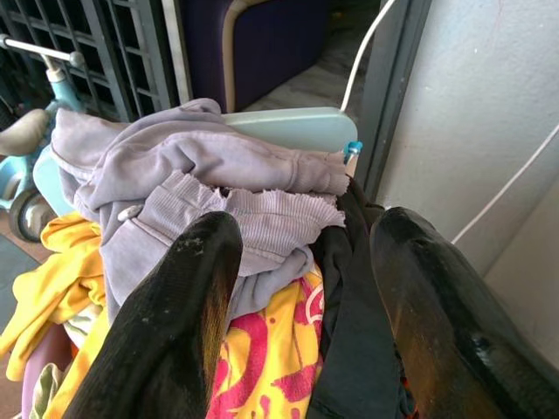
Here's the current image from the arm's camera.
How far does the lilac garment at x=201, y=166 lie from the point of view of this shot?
26.0 cm
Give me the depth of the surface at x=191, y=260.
6.9 cm
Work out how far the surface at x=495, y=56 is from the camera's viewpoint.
61.3 cm
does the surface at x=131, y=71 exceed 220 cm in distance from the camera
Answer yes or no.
no
